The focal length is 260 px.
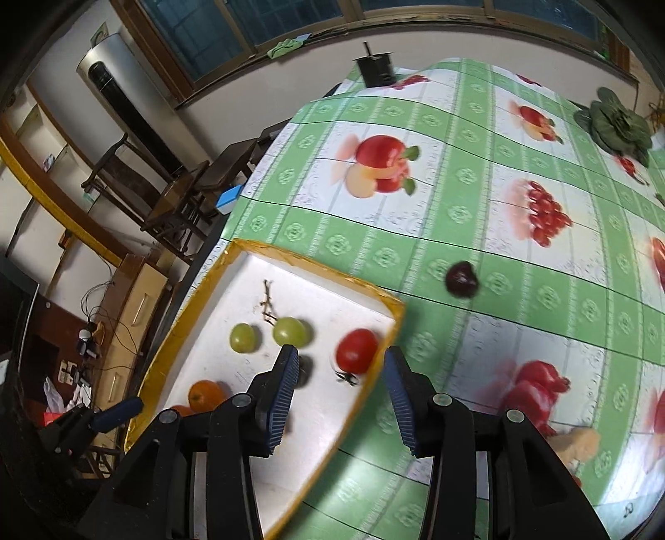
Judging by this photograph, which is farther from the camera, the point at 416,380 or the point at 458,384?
the point at 458,384

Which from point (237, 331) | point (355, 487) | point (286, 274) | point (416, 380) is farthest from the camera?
point (286, 274)

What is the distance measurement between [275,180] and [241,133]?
5.159ft

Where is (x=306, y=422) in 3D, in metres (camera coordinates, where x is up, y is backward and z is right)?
(-0.107, -0.179, -0.026)

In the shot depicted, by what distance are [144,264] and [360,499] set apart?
1.703m

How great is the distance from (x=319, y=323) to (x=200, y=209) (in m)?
1.696

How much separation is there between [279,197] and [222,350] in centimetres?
18.0

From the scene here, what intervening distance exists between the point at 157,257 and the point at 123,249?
301mm

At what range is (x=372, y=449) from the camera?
158 mm

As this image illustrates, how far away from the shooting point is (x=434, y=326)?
18.8 centimetres

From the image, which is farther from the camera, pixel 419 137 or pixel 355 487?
pixel 419 137

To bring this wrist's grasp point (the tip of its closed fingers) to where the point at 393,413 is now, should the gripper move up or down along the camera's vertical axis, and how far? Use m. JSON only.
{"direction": "down", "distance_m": 0.057}

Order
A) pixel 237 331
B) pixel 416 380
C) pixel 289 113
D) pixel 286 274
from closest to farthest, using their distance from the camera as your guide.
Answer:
1. pixel 416 380
2. pixel 237 331
3. pixel 286 274
4. pixel 289 113

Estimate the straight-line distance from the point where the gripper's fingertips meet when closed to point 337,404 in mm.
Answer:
74

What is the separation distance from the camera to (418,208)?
24.2 centimetres

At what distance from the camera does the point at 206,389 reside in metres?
0.187

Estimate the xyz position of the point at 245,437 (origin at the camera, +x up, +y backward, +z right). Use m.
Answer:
(-0.045, -0.063, -0.028)

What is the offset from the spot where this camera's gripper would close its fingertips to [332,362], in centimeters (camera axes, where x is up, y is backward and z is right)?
(-2.4, -6.7, -0.7)

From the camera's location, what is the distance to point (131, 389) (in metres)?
1.206

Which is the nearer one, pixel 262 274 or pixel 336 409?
pixel 336 409

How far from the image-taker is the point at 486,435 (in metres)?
0.063

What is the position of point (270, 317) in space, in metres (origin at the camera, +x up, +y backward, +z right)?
(-0.030, -0.229, -0.064)

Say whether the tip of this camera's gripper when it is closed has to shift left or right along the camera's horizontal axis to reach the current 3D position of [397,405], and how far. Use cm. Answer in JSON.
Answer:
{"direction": "right", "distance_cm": 2.2}

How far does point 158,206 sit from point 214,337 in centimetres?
145.8

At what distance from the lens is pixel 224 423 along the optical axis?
0.063 meters

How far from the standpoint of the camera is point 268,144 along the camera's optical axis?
104.6 centimetres

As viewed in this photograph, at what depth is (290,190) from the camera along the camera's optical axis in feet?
0.905
